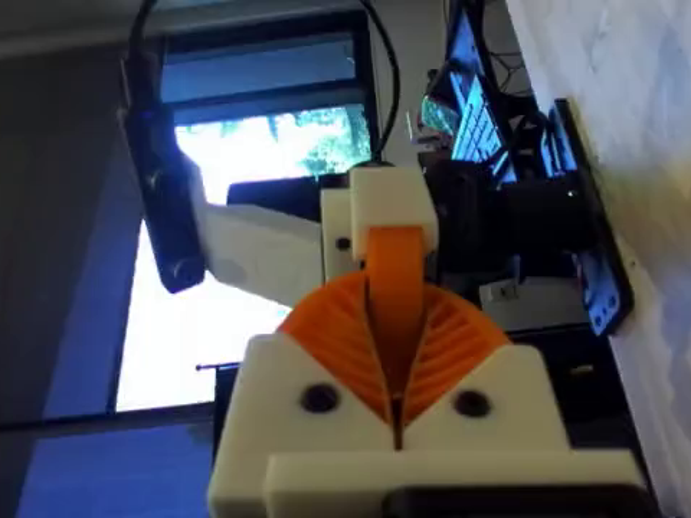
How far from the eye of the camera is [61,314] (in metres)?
2.62

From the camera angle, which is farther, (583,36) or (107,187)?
(107,187)

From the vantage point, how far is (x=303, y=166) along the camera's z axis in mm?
3159

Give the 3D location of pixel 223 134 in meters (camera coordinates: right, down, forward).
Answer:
(-0.737, -0.763, 3.278)

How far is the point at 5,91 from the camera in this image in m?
3.30

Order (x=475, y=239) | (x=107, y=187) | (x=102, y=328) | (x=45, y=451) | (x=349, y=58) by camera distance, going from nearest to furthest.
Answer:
(x=475, y=239)
(x=45, y=451)
(x=102, y=328)
(x=107, y=187)
(x=349, y=58)

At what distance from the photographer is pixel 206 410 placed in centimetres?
232.1

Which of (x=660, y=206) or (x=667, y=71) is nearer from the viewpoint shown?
(x=667, y=71)

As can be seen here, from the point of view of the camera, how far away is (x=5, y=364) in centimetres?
255.3

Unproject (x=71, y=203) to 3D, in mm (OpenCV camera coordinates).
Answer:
(-1433, -293, 2885)

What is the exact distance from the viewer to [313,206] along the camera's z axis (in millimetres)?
360

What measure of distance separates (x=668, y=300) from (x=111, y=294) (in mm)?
2679

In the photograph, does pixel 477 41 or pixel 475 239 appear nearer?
pixel 475 239

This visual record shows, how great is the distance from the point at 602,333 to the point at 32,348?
2748mm

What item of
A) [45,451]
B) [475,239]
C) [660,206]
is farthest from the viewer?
[45,451]

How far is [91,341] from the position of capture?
99.95 inches

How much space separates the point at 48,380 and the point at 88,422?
0.30 meters

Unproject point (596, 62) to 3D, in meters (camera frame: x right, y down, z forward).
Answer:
(0.179, -0.140, 0.360)

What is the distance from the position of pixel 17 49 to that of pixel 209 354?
2.42m

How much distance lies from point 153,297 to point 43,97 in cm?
154.2

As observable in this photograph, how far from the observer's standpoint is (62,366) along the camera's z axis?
8.227 feet

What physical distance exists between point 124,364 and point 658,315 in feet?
8.34

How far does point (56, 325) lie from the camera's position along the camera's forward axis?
2.60 m
